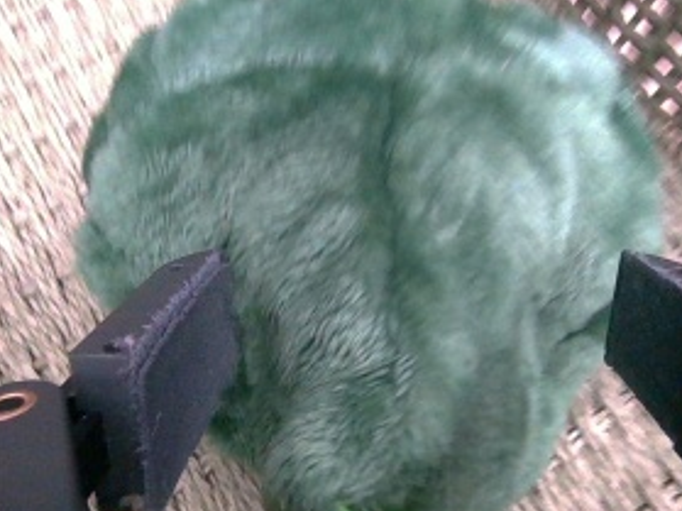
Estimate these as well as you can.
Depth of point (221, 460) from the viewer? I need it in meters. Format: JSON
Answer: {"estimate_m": 0.164}
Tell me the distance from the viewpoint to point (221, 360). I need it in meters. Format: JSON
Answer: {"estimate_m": 0.098}
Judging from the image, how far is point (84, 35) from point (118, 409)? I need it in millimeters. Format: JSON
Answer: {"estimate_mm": 189}
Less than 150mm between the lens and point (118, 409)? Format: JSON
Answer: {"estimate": true}
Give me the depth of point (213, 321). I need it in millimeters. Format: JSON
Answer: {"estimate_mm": 94}
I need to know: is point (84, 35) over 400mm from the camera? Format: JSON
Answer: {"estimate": false}
